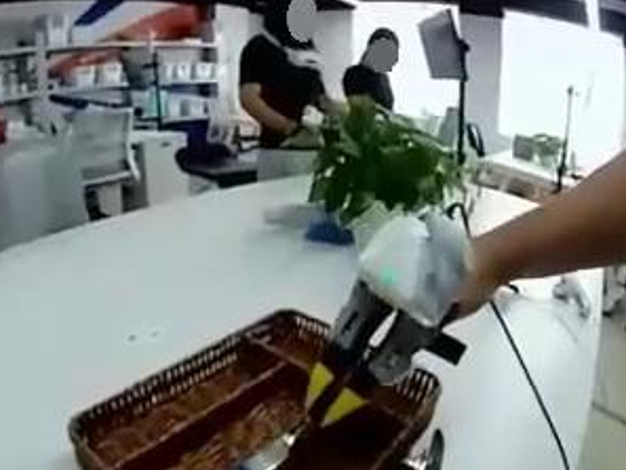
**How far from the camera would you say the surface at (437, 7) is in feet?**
approximately 17.0 feet

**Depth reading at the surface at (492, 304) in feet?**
approximately 2.7 feet

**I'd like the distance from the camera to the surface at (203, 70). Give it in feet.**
approximately 19.7 feet

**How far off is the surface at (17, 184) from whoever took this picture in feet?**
approximately 3.4 feet

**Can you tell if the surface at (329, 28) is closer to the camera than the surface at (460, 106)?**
nope

